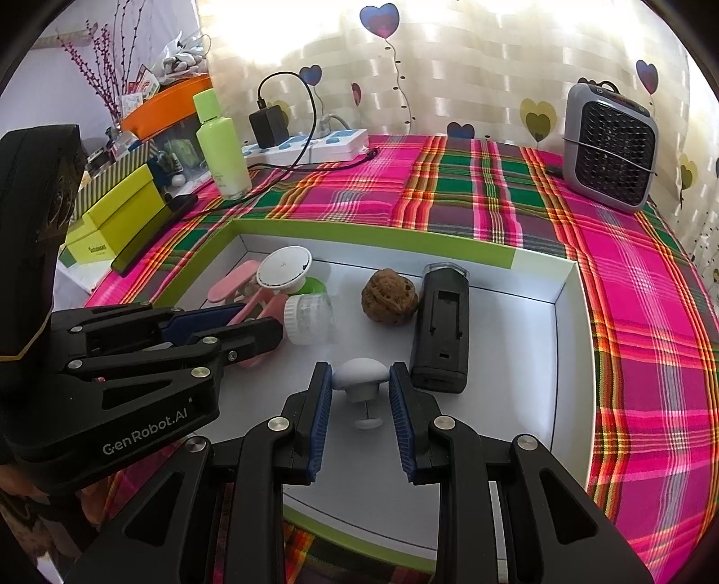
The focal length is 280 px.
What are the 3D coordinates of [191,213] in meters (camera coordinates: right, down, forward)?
(-0.232, -0.123, 0.323)

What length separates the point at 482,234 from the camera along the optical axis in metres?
0.189

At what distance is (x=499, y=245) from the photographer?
0.129 m

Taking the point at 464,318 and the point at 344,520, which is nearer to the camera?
the point at 344,520

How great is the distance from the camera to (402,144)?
1.141 ft

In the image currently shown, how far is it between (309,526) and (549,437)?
0.350 ft

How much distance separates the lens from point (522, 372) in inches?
4.60

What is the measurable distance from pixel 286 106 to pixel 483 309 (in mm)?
534

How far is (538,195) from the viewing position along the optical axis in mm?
221

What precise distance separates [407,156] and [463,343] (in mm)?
282

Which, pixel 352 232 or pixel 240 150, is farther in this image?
pixel 240 150

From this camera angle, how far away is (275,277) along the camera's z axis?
144 millimetres

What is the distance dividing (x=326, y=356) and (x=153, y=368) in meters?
0.088

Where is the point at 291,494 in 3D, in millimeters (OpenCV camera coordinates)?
(-30, 87, 100)

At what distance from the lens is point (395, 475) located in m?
0.100

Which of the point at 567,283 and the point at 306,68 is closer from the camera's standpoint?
the point at 567,283

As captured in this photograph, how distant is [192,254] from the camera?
0.246m
